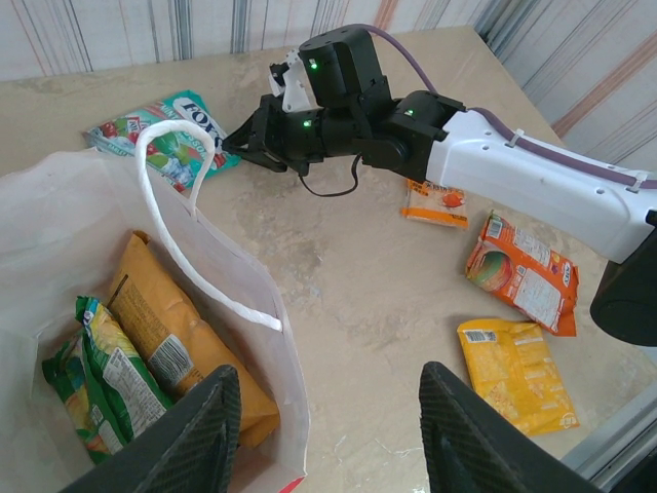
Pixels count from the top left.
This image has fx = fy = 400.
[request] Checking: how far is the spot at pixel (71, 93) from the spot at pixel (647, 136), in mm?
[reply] 896
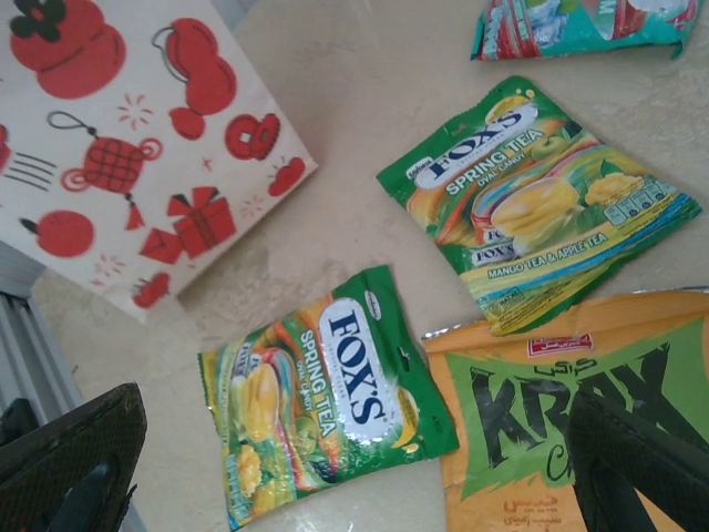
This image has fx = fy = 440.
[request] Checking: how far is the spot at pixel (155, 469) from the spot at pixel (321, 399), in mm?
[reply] 179
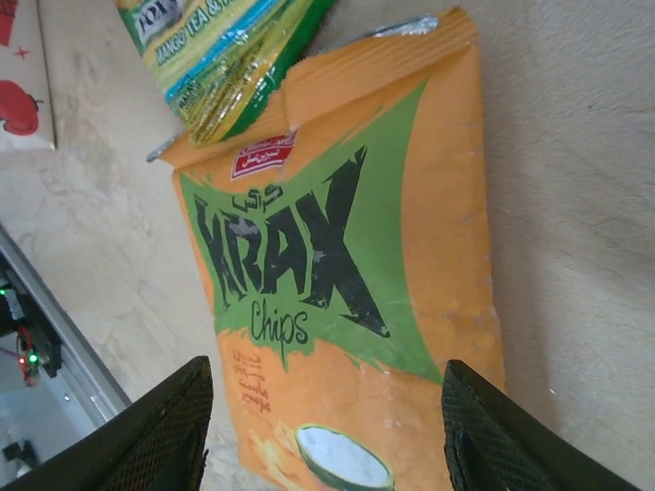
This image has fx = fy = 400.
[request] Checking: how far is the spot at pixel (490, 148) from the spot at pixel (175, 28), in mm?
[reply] 116
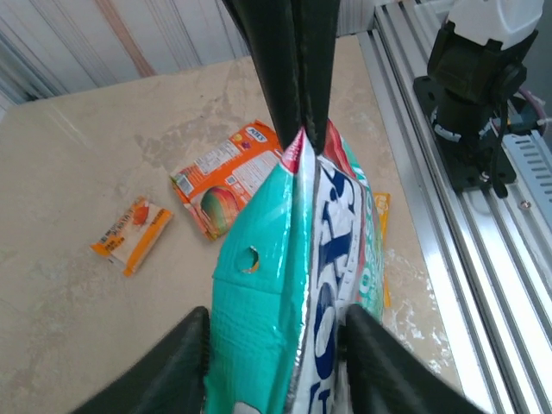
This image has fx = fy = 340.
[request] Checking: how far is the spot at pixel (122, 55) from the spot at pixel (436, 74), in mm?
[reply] 596
